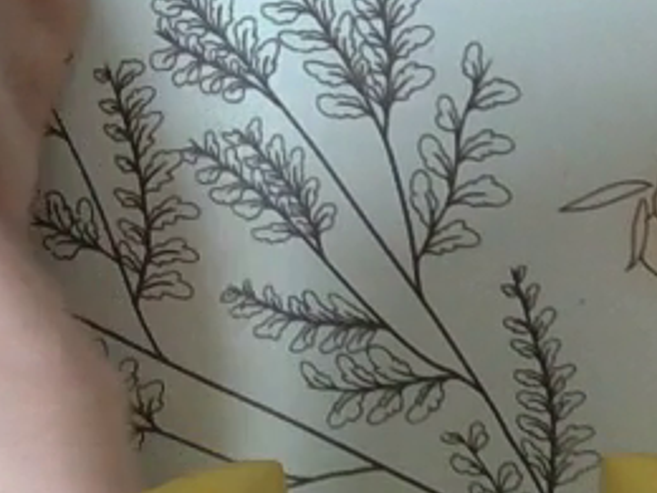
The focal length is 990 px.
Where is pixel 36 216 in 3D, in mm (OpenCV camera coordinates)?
(-32, -4, 112)

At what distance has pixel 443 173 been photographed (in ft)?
0.338

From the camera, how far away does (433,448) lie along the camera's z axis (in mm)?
111

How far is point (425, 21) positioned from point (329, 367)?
39 millimetres

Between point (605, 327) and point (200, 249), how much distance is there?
44 mm

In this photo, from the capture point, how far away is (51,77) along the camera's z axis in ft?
0.352

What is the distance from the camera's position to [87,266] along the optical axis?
0.113 meters

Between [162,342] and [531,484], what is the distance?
44 millimetres

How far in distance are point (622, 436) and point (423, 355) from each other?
0.076 ft

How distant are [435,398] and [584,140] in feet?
0.106

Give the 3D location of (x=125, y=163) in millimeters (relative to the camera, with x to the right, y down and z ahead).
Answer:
(-22, -9, 109)

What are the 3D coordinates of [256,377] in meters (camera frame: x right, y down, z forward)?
(-0.008, 0.014, 0.112)

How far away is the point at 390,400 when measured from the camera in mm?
111

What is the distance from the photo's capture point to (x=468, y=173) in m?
0.102

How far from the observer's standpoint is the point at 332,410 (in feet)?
0.367

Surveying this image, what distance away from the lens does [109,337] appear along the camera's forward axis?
0.375 ft

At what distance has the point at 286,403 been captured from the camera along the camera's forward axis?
11.3 cm

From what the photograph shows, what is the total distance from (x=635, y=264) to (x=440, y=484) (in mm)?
33
